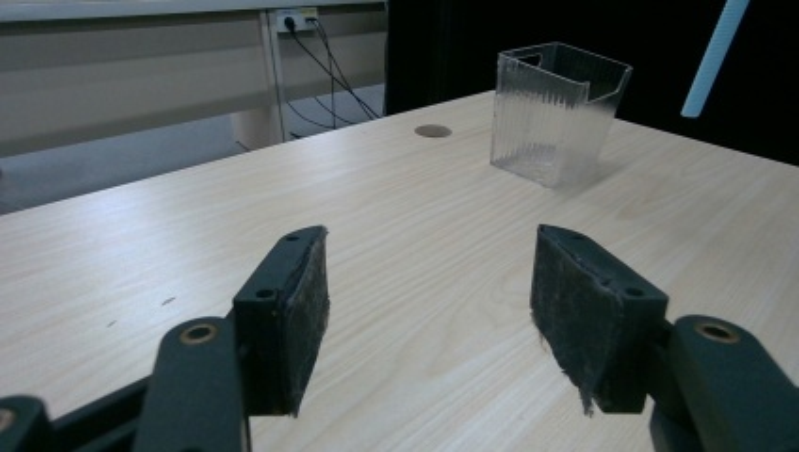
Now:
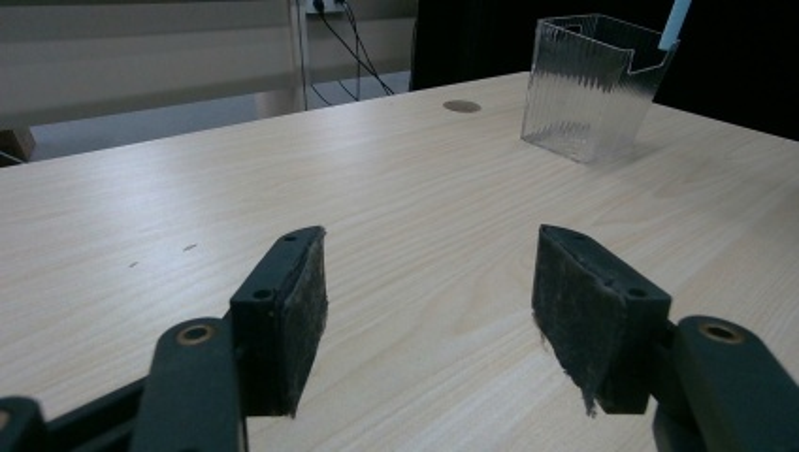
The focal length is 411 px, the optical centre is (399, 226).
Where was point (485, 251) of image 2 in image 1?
[458, 286]
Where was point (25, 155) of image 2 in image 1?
out of view
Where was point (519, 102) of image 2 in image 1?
[487, 124]
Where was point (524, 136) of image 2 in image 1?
[493, 161]
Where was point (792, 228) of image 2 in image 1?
[743, 244]
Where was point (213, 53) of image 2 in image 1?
[185, 76]
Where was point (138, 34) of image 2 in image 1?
[106, 61]
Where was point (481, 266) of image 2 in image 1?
[454, 303]
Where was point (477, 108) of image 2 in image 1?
[448, 132]
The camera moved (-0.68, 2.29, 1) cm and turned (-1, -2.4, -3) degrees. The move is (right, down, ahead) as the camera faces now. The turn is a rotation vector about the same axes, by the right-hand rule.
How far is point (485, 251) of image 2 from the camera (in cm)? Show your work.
Same point in image 1: (458, 286)
Lens distortion: small
With the camera's turn undone = (458, 286) rotated by (1, 2.4, 3) degrees = (472, 283)
Shift in y = 283 − 251 = 32 px
Pixels from centre = 283 − 226 = 57 px
Depth = (focal length × move down − pixels from centre × move ahead) / shift = (411 × 2.29 − 57 × 1) / 32 = (941.19 − 57) / 32 = 884.19 / 32 = 27.6 cm
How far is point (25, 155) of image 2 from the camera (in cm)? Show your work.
Same point in image 1: out of view, so can't triangulate
Depth ≈ 162.4 cm
